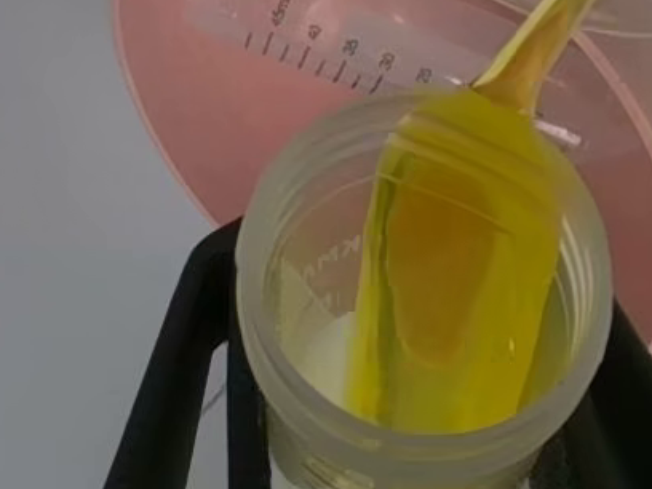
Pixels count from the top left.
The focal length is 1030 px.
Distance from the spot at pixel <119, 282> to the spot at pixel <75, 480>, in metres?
0.078 m

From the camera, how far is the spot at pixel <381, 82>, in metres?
0.245 m

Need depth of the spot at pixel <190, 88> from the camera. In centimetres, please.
27.9 cm

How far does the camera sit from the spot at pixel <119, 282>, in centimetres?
37.8 cm

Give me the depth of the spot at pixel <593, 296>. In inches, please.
3.7 in

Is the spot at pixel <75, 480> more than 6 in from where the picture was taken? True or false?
True

